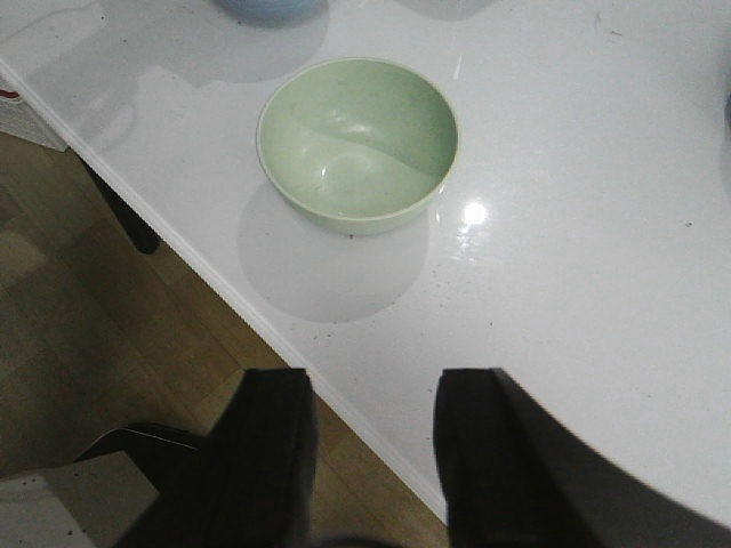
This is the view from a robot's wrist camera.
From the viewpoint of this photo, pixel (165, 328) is 118 cm away.
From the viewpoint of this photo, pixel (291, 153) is 40 cm away.
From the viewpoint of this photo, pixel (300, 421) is 10 cm away.
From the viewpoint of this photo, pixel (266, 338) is 37 cm away.
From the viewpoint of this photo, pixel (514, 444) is 9 cm away.
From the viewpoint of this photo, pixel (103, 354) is 116 cm away.
